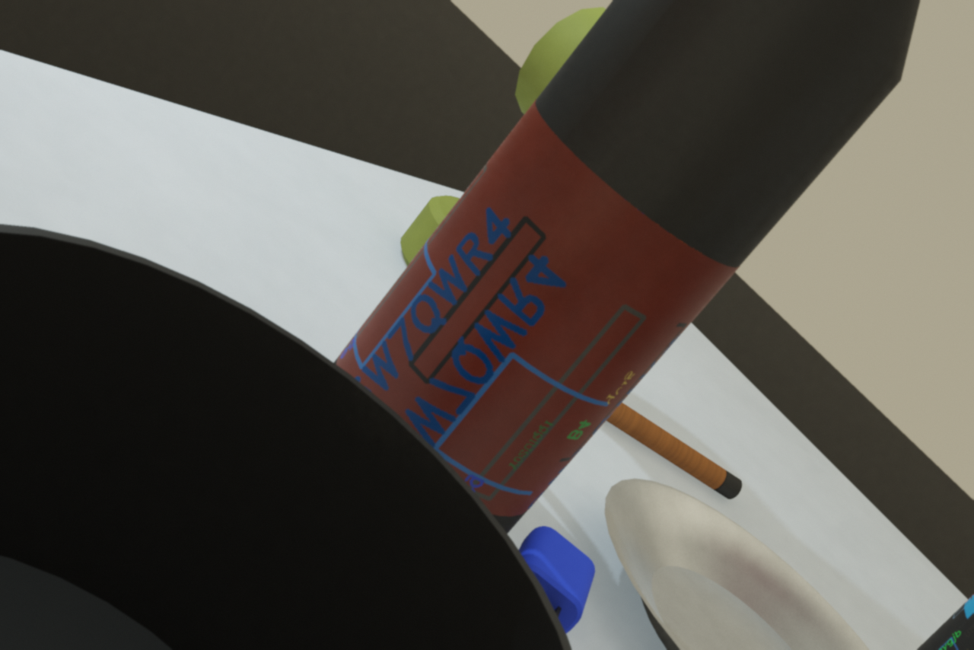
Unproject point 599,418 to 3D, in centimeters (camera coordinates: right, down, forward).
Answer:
(3.8, 3.2, 46.4)

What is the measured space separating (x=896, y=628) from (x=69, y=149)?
526mm

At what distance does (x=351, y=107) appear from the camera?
3547 mm

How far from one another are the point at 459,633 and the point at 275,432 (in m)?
0.068

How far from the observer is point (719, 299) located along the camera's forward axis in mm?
4625

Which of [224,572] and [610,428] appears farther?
[610,428]

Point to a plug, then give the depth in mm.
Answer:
(559, 572), 517 mm

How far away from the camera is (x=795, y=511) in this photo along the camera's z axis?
0.848 meters

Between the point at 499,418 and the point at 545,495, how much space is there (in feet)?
0.591

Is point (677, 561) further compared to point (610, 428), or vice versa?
point (610, 428)

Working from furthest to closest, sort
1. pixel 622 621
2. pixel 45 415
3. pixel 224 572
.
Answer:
pixel 622 621 → pixel 224 572 → pixel 45 415

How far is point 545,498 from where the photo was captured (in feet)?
2.019

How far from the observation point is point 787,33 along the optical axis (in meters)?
0.398

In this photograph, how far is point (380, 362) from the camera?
0.458 metres

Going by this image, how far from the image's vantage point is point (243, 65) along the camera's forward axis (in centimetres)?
321.9

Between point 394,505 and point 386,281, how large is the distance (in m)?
0.374

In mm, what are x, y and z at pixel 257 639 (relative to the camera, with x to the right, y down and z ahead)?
(-60, 82, 356)

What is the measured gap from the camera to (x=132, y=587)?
0.360m
